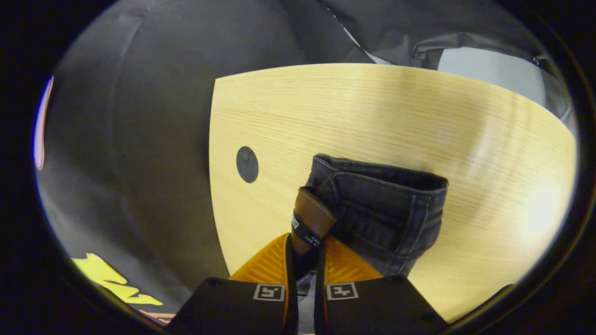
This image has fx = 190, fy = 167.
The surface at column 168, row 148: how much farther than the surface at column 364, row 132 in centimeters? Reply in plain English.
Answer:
Approximately 12.4 cm.
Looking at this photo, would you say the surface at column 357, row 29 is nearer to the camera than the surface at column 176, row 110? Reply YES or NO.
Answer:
NO
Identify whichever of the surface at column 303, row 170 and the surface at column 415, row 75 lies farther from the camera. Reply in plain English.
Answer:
The surface at column 303, row 170 is more distant.
